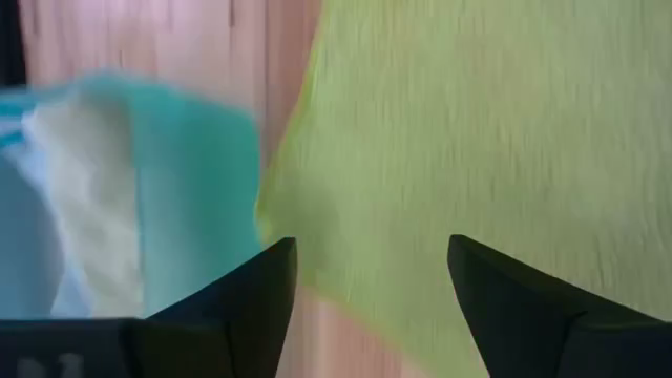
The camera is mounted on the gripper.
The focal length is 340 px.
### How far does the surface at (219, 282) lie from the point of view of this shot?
0.073 m

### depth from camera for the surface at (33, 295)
0.291 m

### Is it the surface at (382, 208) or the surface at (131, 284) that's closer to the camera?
the surface at (382, 208)

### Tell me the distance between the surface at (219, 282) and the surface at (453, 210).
0.090 m

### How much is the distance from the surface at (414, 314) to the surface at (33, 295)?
0.334 m

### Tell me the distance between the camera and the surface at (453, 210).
0.129 m

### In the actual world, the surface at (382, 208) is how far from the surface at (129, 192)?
0.138 m

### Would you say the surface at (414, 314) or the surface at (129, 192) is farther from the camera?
the surface at (129, 192)

